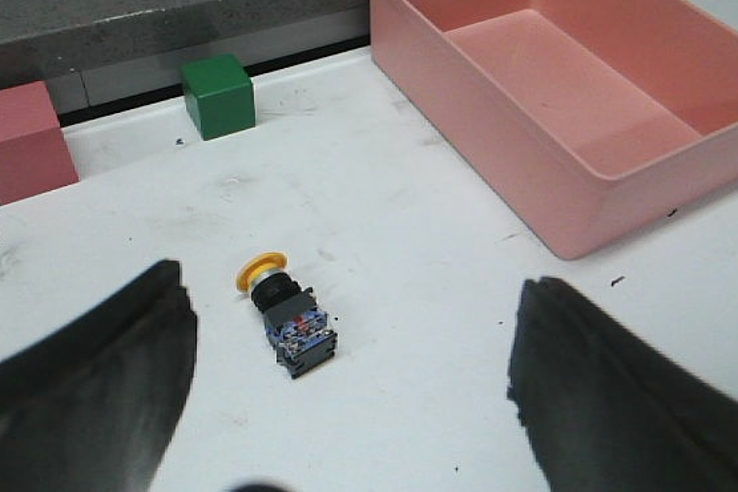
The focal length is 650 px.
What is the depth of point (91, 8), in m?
0.53
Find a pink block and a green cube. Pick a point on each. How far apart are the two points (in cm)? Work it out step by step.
Pink block: at (19, 148), depth ≈ 47.3 cm
Green cube: at (217, 84), depth ≈ 54.2 cm
Gap in the image plane ≈ 13.7 cm
Depth gap = 54.2 − 47.3 = 6.9 cm
Total distance = √(gap in the image plane² + depth gap²) = √(13.7² + 6.9²) = 15.3 cm
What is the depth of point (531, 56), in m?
0.69
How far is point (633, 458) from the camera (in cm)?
7.8
